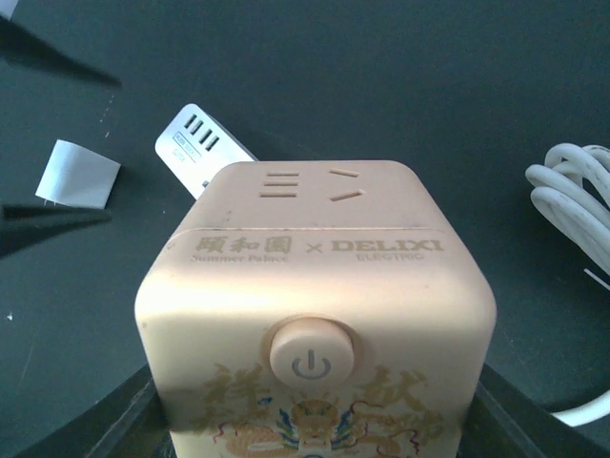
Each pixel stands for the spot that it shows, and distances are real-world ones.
the spot at pixel x=430, y=436 ↔ the spot at pixel x=192, y=407 distance: 44mm
the spot at pixel x=501, y=122-the strip at pixel x=202, y=143 closer to camera: the spot at pixel x=501, y=122
the beige cube socket at pixel x=319, y=316 camera distance: 54mm
the spot at pixel x=192, y=407 z-depth: 65mm
